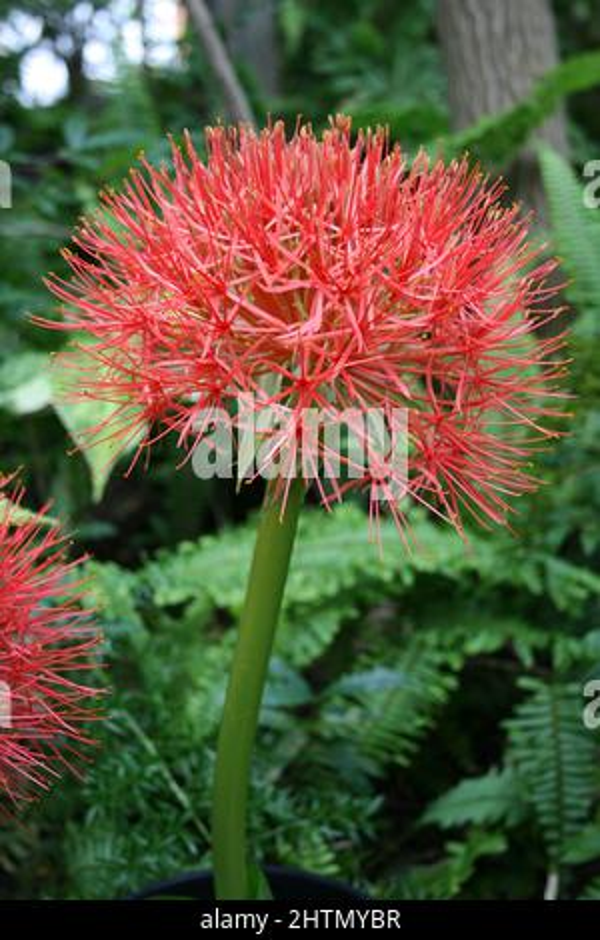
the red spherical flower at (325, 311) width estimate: 16.4 centimetres
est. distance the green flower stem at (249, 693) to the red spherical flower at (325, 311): 14.5 centimetres
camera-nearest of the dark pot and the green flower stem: the green flower stem
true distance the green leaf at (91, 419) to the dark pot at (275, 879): 33.9 centimetres
